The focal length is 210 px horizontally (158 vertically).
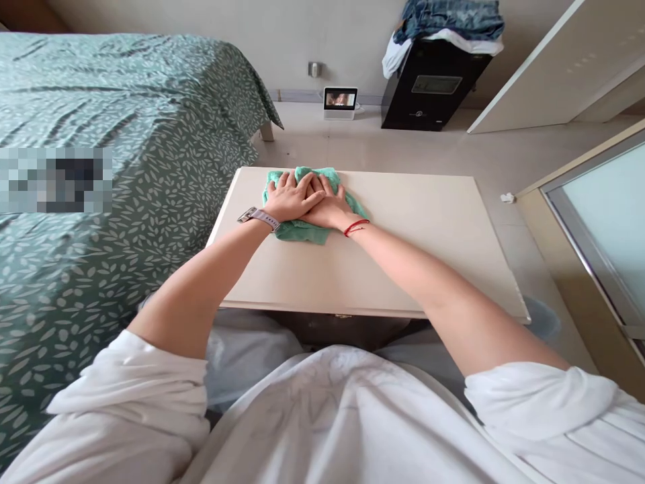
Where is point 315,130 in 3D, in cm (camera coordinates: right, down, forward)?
(-4.8, -98.8, 141.6)

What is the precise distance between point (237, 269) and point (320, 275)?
13.6 centimetres

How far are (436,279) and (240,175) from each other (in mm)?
463

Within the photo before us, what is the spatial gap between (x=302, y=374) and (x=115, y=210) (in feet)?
1.735

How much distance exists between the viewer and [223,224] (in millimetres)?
394

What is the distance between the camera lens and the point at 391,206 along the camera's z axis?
0.448 metres

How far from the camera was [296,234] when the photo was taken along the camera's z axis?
38.4 cm

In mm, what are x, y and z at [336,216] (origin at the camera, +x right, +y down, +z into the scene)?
(24, -60, 369)

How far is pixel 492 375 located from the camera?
0.526 ft

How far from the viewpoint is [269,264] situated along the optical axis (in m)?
0.361

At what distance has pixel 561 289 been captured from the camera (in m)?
1.103

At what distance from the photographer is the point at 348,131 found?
1497 mm

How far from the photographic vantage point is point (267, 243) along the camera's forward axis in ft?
1.247

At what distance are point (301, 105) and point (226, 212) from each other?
62.29 inches

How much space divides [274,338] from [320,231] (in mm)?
305

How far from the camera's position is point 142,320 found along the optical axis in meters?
0.189

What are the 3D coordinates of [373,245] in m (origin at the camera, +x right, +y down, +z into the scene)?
(0.075, 0.006, 0.308)
